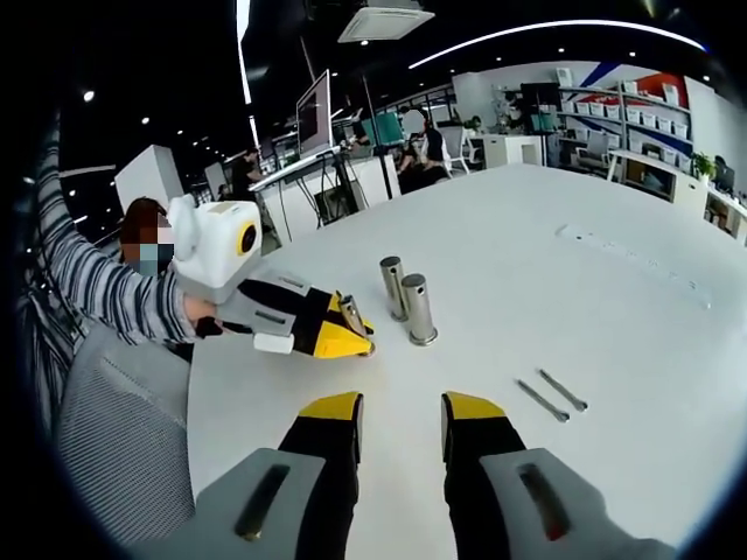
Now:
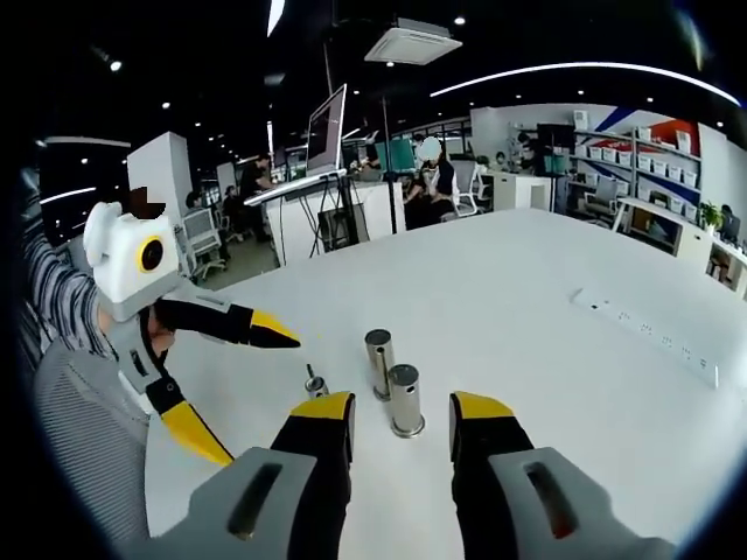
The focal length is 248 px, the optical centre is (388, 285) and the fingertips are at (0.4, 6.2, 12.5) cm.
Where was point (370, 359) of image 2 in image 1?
[387, 287]
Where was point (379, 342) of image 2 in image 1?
[392, 264]
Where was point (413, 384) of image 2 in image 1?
[422, 285]
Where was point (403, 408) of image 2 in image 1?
[416, 313]
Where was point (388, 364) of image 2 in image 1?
[399, 280]
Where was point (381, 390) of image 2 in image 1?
[398, 313]
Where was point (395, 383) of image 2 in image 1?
[407, 287]
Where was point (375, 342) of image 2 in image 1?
[388, 264]
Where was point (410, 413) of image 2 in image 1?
[423, 317]
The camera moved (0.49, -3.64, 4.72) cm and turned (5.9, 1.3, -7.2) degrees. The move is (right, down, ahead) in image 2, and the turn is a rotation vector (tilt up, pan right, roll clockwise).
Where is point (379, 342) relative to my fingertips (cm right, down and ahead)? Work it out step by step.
In image 1: (392, 264)
Lens distortion: small
Without the rotation = (392, 264) rotated by (-5.9, -1.3, 7.2) degrees = (387, 290)
Disparity in y = 290 − 342 = -52 px
Pixels from centre = 290 − 285 = 5 px
Depth = (focal length × move down − pixels from centre × move ahead) / disparity = (248 × (-3.64) − 5 × 4.72) / (-52) = (-902.72 − 23.6) / (-52) = -926.32 / (-52) = 17.8 cm
Right of the camera = (x − centre x) × depth / focal length = (379 − 388) × 17.8 / 248 = -0.6 cm
Down from the camera = (y − centre y) × depth / focal length = (342 − 285) × 17.8 / 248 = 4.1 cm
From the fingertips = (right, down, depth) − fingertips = (-0.6, 4.1, 17.8) − (0.4, 6.2, 12.5) = (-1.0, -2.1, 5.3) cm
Between the fingers? no
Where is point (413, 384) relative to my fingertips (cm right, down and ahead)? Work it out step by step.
In image 1: (422, 285)
Lens distortion: small
Without the rotation = (422, 285) rotated by (-5.9, -1.3, 7.2) degrees = (415, 314)
Disparity in y = 314 − 384 = -70 px
Pixels from centre = 314 − 285 = 29 px
Depth = (focal length × move down − pixels from centre × move ahead) / disparity = (248 × (-3.64) − 29 × 4.72) / (-70) = (-902.72 − 136.88) / (-70) = -1039.6 / (-70) = 14.9 cm
Right of the camera ≈ 1.6 cm
Down from the camera ≈ 6.4 cm
From the fingertips = (right, down, depth) − fingertips = (1.6, 6.4, 14.9) − (0.4, 6.2, 12.5) = (1.2, 0.2, 2.4) cm
Between the fingers? no
